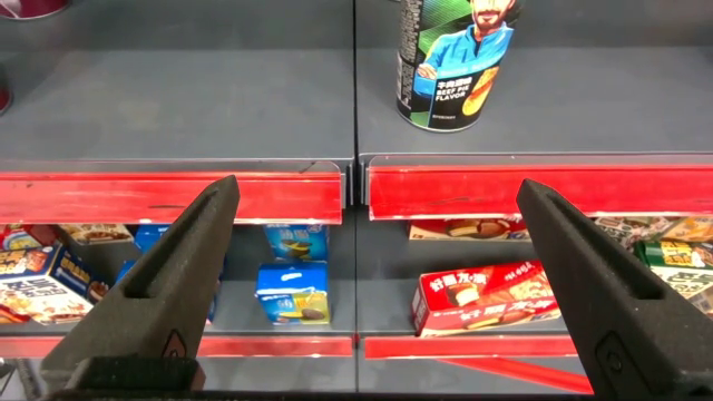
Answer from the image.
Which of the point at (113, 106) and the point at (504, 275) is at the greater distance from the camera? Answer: the point at (504, 275)
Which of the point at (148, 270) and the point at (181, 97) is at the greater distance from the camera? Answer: the point at (181, 97)
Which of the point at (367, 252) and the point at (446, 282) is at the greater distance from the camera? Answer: the point at (367, 252)
